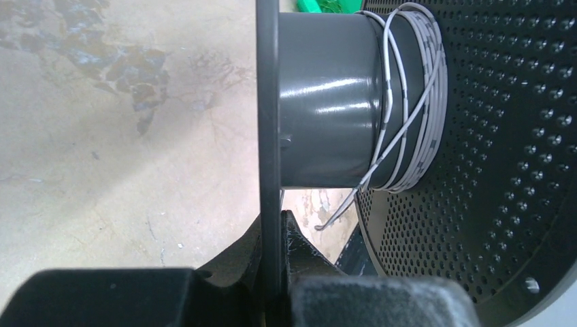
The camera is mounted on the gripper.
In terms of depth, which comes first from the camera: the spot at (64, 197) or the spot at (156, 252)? spot at (64, 197)
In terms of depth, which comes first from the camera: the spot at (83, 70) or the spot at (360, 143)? spot at (360, 143)
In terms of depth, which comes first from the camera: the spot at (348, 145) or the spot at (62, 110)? spot at (348, 145)
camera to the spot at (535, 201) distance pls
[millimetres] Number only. 79
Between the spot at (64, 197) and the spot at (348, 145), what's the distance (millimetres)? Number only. 302
